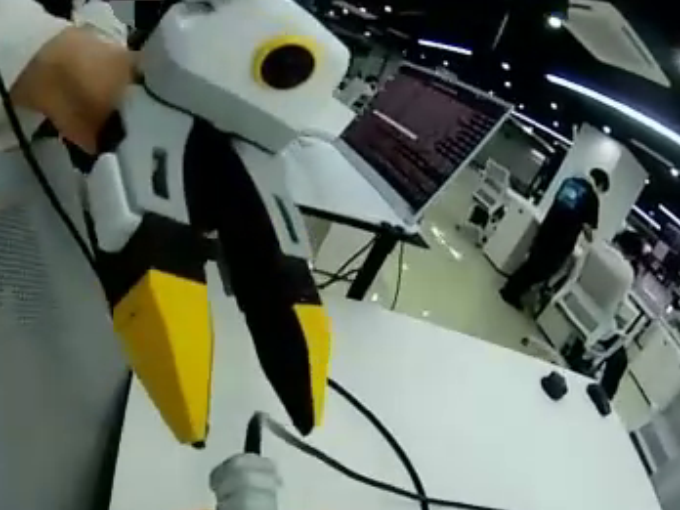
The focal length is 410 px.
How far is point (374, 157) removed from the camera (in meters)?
0.738

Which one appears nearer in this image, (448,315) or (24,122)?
(24,122)

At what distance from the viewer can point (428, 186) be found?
1.998ft

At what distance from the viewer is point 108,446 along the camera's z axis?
0.291 metres

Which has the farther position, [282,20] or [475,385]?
[475,385]

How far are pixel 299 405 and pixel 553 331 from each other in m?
3.531

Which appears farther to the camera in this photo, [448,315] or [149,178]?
[448,315]

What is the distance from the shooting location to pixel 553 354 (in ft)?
9.661

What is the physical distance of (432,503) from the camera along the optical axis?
393 millimetres

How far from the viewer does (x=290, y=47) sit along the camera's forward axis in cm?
14.7

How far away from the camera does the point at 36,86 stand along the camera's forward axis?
0.554 ft

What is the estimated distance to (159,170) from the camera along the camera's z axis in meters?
0.138

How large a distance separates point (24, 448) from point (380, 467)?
351 mm

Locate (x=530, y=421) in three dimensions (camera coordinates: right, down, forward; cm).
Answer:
(35.7, 27.3, 64.2)

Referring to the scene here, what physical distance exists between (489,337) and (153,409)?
2717 millimetres

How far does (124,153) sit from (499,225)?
4.500m

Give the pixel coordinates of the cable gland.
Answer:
(249, 493)

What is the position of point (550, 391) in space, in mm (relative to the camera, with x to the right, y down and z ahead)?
(461, 260, 762)
